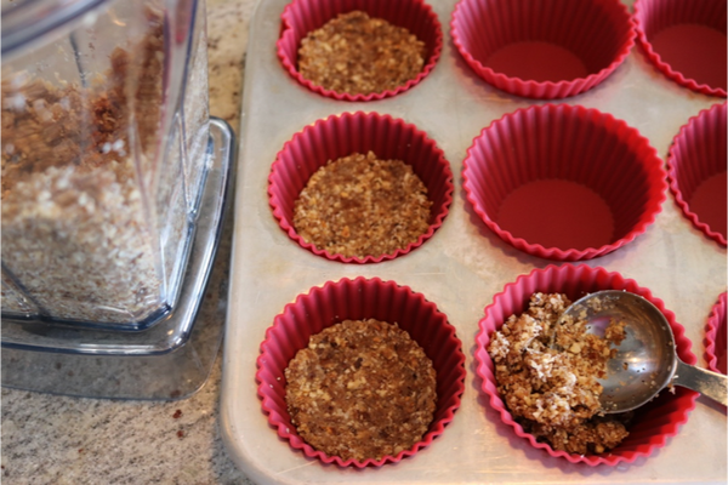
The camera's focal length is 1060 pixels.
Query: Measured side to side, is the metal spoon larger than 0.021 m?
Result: yep
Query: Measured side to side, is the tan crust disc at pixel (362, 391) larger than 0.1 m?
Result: nope
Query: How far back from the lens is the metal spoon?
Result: 0.342 m, roughly.
